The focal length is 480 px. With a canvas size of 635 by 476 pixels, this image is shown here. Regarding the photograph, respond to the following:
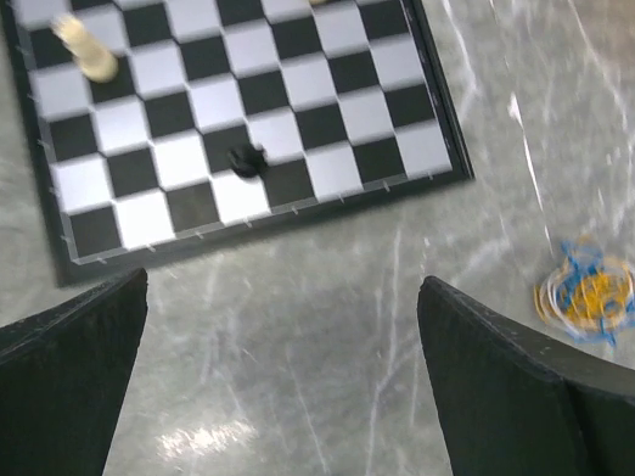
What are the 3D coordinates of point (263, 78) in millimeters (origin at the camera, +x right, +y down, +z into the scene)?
(-41, -120, 355)

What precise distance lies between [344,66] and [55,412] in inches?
12.81

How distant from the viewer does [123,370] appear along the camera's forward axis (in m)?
0.13

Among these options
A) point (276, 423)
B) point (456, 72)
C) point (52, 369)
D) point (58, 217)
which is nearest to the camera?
point (52, 369)

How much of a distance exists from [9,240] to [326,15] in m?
0.30

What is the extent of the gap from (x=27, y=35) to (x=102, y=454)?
343 millimetres

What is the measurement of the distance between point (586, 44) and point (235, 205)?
33.1cm

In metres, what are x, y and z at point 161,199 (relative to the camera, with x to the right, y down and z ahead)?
(-0.113, -0.028, 0.341)

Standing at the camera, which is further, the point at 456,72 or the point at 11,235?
the point at 456,72

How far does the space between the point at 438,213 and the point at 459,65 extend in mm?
127

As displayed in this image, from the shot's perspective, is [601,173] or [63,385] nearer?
[63,385]

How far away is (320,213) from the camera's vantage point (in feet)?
1.16

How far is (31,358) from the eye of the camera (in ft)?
0.28

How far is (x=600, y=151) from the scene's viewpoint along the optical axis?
40.4cm

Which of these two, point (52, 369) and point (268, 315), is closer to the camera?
point (52, 369)

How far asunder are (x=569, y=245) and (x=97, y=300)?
38.1 cm

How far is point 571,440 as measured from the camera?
0.07 meters

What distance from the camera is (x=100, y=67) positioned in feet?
1.09

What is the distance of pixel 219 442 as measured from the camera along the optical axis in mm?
352

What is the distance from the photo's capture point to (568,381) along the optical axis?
0.07 m

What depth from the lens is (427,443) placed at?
1.211ft

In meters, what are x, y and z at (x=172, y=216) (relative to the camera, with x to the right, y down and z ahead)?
(-0.105, -0.016, 0.341)

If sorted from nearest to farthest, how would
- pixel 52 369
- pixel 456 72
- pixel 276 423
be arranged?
pixel 52 369 < pixel 276 423 < pixel 456 72
